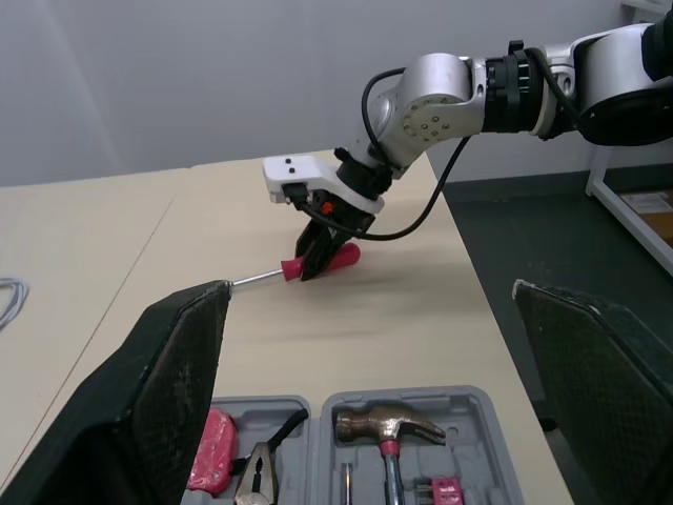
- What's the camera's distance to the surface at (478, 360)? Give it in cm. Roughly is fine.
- 33 cm
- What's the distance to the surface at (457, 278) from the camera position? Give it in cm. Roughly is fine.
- 41 cm
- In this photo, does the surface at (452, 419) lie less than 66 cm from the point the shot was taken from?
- yep
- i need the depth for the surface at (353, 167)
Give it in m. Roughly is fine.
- 0.37 m
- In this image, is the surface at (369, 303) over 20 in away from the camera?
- nope
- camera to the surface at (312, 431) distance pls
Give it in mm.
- 282 mm
